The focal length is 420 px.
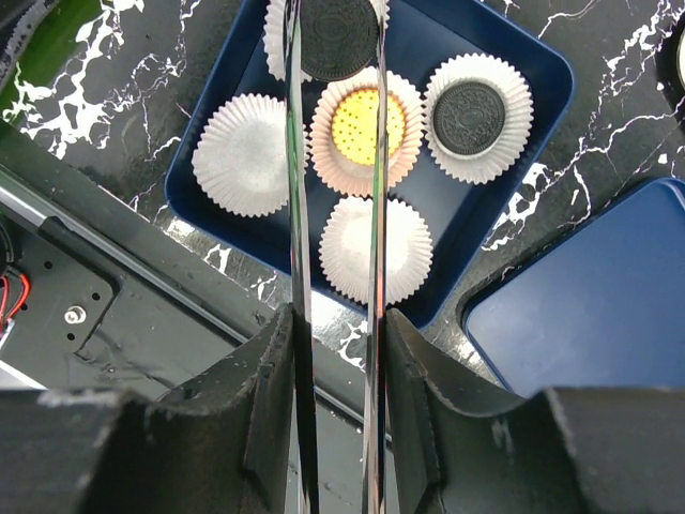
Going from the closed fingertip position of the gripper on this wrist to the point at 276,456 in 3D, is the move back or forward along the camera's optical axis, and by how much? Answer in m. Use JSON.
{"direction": "back", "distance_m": 0.069}

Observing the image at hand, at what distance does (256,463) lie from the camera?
63 millimetres

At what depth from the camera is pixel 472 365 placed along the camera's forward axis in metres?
0.33

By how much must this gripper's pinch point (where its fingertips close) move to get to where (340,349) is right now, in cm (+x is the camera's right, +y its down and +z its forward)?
(-0.3, 4.9, 17.8)

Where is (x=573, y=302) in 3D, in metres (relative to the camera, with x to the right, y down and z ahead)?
(0.172, 0.031, 0.316)

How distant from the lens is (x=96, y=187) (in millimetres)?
317

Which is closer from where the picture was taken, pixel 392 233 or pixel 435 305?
pixel 435 305

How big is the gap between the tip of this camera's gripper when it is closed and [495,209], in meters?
0.15

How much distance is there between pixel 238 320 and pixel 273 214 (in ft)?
0.32

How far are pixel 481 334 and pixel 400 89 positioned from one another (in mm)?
189

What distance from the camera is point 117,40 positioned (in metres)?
0.28

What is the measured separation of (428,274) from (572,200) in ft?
0.38

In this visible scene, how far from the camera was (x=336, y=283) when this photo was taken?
281 millimetres

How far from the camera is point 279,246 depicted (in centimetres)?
30.4

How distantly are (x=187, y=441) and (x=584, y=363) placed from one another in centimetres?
35.5

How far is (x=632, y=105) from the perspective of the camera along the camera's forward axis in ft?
0.93

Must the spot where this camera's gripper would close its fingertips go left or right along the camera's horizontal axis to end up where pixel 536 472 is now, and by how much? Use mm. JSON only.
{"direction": "right", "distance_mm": 17}

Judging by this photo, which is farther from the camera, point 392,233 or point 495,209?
point 392,233

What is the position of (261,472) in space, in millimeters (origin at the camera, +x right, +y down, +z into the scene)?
(-14, 34, 66)

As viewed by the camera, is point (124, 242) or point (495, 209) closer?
point (495, 209)

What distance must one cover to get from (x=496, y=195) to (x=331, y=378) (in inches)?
7.59

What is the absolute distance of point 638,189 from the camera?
0.29 m

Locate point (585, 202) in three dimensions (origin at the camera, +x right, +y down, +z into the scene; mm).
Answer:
(172, -42, 299)

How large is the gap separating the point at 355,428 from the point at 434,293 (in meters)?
0.14

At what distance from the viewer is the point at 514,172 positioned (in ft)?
0.85
